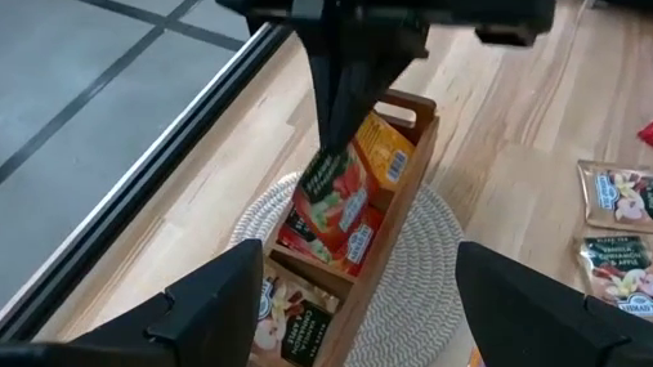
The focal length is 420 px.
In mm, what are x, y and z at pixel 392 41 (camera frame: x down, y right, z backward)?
(-73, 34, -216)

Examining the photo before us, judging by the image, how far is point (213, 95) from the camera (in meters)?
0.445

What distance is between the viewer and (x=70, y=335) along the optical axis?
1.081 feet

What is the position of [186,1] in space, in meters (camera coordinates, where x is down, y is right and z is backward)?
(-0.914, -0.707, -2.108)

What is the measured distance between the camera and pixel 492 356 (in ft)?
0.288

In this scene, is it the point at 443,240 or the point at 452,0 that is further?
the point at 443,240

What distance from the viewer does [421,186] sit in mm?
372

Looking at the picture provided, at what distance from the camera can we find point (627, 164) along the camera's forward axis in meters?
0.370

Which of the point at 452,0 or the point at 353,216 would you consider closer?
the point at 452,0

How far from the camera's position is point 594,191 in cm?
35.6

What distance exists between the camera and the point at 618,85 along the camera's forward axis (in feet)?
1.384

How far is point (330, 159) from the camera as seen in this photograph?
289 mm

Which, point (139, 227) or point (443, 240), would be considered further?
point (139, 227)

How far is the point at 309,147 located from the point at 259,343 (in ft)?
0.672

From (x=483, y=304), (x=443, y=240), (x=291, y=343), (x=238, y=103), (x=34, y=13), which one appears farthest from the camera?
(x=34, y=13)

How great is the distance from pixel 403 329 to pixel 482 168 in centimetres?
16.8

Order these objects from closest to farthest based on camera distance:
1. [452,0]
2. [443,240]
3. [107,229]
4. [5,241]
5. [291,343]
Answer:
[452,0]
[291,343]
[443,240]
[107,229]
[5,241]

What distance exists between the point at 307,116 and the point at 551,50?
0.922ft

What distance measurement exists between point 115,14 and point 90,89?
54.1 cm

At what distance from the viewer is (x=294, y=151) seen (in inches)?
16.29

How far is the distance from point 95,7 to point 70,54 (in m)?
0.369

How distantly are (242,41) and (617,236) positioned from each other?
5.899 ft

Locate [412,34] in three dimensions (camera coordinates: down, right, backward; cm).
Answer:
(-7.9, 4.6, -22.0)
